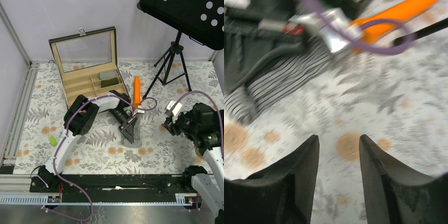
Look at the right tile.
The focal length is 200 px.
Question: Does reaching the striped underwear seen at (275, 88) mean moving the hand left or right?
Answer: Left

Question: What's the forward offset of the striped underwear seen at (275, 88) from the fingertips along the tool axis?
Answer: About 146 mm

